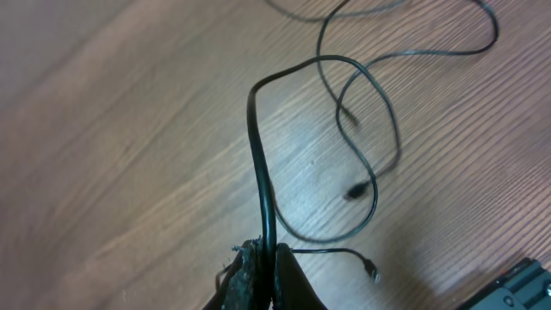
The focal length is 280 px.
1. Which one is closer up, the point at (211, 254) or the point at (231, 34)?
A. the point at (231, 34)
B. the point at (211, 254)
B
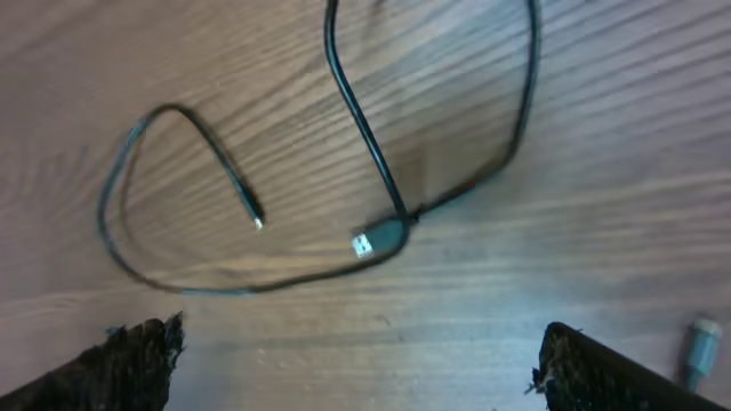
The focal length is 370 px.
2. Which one is closer up, the point at (653, 263) or the point at (487, 323)?
A. the point at (653, 263)
B. the point at (487, 323)
A
